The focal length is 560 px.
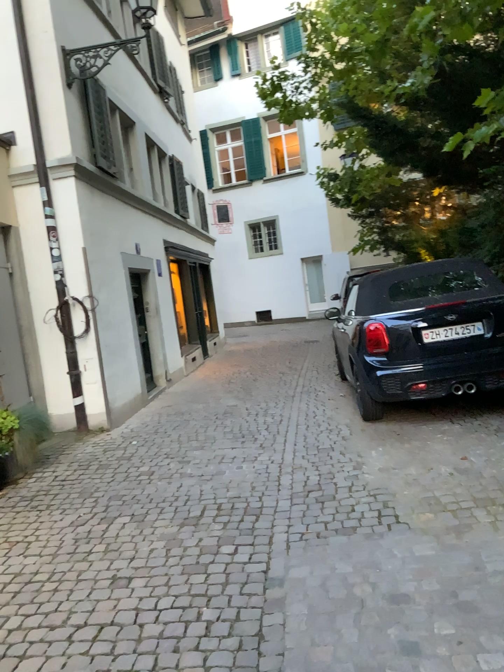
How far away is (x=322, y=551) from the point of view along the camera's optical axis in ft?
9.41

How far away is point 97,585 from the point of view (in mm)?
2779

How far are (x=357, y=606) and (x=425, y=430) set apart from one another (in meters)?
2.54

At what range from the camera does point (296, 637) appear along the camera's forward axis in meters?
2.20

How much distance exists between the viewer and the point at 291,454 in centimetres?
459

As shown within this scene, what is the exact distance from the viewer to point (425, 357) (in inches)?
195

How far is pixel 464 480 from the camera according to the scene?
3523 millimetres

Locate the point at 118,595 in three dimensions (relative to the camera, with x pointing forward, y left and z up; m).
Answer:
(2.66, 0.63, -1.27)

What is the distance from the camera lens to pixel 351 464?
13.6 feet

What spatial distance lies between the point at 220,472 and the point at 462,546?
2.04 meters

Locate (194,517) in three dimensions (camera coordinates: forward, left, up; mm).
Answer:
(3498, 352, -1174)

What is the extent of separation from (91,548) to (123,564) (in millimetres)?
328

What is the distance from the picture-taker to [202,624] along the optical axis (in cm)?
238

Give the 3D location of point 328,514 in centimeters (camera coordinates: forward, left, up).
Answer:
(332, -46, -110)

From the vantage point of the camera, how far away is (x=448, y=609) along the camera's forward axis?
224 cm
